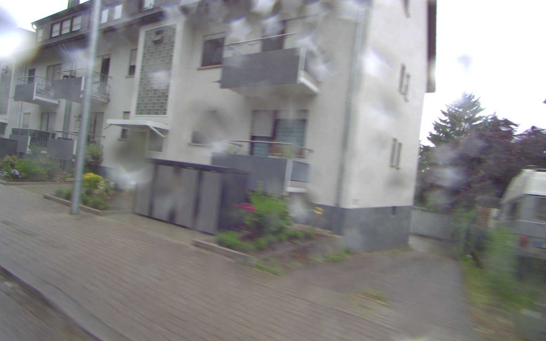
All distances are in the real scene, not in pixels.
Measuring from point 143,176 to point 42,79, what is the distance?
1724 cm

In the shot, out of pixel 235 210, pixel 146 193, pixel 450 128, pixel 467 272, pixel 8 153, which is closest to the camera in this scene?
pixel 235 210

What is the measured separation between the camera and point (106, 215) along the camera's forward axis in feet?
23.0

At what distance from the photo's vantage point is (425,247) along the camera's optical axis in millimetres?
18252

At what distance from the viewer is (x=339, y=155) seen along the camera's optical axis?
8698 millimetres

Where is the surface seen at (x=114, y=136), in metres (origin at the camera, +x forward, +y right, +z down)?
(14.64, -7.53, -1.56)

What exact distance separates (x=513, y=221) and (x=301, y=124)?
20.2 ft

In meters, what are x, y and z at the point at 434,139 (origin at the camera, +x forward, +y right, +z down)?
(42.79, 21.69, -3.96)

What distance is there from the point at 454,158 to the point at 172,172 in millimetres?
19024

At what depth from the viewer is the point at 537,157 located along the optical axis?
15.8 m

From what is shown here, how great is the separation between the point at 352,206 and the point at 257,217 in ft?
11.3

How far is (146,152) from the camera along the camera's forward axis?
12237 mm

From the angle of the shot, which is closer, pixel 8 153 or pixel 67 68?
pixel 8 153

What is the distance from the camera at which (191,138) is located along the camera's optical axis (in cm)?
1186

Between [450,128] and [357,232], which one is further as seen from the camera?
[450,128]

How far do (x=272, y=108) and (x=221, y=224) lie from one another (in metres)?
4.90

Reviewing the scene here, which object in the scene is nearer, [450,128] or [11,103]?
[11,103]

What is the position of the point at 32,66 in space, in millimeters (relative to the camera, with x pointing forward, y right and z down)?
(20234, -15831, -6550)

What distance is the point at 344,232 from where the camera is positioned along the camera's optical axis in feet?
27.7

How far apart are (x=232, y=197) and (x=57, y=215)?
3.97m

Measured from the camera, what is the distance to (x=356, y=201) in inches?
355

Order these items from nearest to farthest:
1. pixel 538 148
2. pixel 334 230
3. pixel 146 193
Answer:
1. pixel 146 193
2. pixel 334 230
3. pixel 538 148

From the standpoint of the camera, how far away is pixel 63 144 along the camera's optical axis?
14465mm
